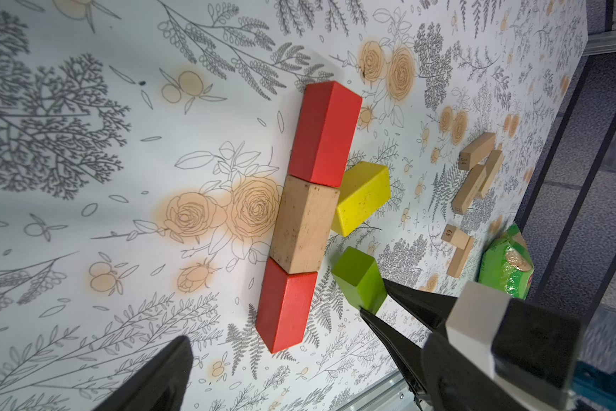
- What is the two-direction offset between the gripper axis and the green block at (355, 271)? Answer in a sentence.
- The in-plane displacement from the gripper axis to the green block at (355, 271) amounts to 4.5 centimeters right and 5.1 centimeters down.
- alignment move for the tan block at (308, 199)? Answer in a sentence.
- To face the tan block at (308, 199) head-on, the hand should translate 0.3 centimeters right and 2.5 centimeters up.
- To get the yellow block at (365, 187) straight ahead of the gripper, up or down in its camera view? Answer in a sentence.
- In the camera picture, the jaws need to travel toward the yellow block at (365, 187) by going up.
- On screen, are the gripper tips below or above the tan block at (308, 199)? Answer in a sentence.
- In the frame, the gripper tips are below the tan block at (308, 199).
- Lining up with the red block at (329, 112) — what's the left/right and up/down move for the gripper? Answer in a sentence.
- You point straight at the red block at (329, 112) after moving 1.6 centimeters right and 7.2 centimeters up.
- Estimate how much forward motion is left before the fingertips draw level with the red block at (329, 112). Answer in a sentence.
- The remaining forward travel before the fingers are even with the red block at (329, 112) is 9.2 centimeters.
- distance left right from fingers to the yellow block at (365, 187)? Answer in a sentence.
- The off-center distance of the yellow block at (365, 187) from the gripper centerline is 4.7 centimeters right.
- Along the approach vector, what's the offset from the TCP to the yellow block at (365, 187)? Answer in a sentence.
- Only counting the approach direction, the yellow block at (365, 187) is forward of the fingertip plane by 10.9 centimeters.
